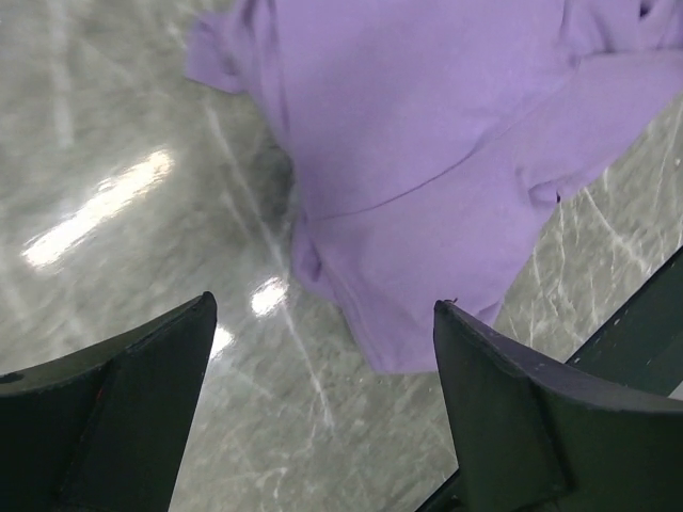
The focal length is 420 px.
Q: How far apart are the jaw tips and the purple cloth at (434, 123)? Roughly is fine.
A: ~15 centimetres
